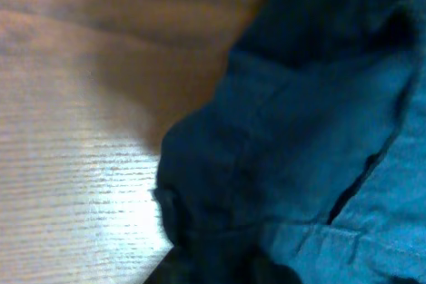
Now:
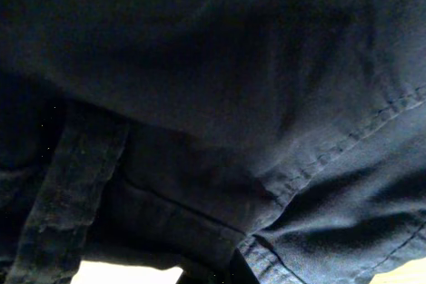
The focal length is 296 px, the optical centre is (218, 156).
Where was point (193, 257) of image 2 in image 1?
on the gripper
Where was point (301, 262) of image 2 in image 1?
out of view
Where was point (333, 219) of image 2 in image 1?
out of view
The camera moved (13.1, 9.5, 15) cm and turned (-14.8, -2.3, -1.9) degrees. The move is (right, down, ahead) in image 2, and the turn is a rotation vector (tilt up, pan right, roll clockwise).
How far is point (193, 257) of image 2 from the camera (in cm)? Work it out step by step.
Same point in image 1: it moves with the camera, so can't triangulate
Depth ≈ 8.5 cm
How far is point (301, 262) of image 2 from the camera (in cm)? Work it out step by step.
Same point in image 1: out of view, so can't triangulate
Depth ≈ 12.0 cm
